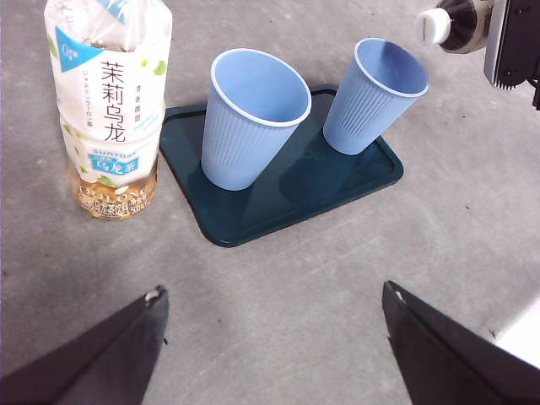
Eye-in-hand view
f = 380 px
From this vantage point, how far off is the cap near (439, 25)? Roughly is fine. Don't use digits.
thirty-three centimetres
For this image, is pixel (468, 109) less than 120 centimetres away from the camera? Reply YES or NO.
YES
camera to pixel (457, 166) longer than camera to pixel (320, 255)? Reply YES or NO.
YES
